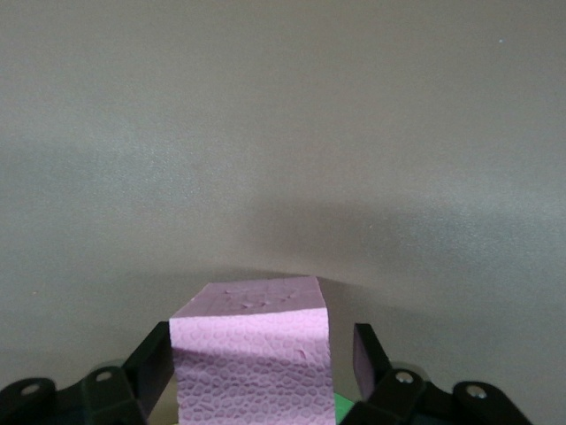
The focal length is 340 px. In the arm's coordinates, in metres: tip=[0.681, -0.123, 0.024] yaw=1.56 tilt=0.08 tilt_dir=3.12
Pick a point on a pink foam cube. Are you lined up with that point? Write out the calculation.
Pink foam cube: pixel (252, 354)
Where the gripper would land: (264, 346)
Error right in the picture ≈ -0.002 m
Error up in the picture ≈ 0.011 m, after correcting for the viewing angle (in raw pixels, the point is below the landing spot)
Picture right, in the arm's axes = (cos(yaw), sin(yaw)) = (cos(1.56), sin(1.56)) = (0.011, 1.000)
Picture up, in the arm's axes = (-sin(yaw), cos(yaw)) = (-1.000, 0.011)
Move = error right * picture right + error up * picture up = -0.002 * (0.011, 1.000) + 0.011 * (-1.000, 0.011) = (-0.011, -0.002) m
Target = tip + move = (0.681, -0.123) + (-0.011, -0.002) = (0.670, -0.125) m
Length of the move = sqrt((-0.011)^2 + (-0.002)^2) = 0.011 m
Lined up (within 0.02 m)? 0.011 < 0.02, so yes
